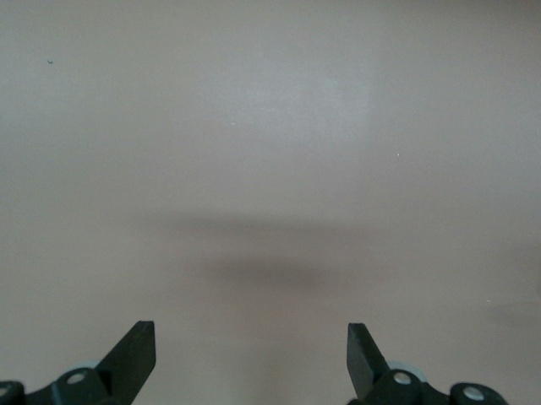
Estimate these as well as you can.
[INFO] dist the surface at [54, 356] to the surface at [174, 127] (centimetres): 49
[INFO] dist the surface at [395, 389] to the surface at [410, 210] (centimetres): 50
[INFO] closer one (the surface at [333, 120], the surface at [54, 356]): surface at [333, 120]
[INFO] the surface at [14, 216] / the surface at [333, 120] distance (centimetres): 58
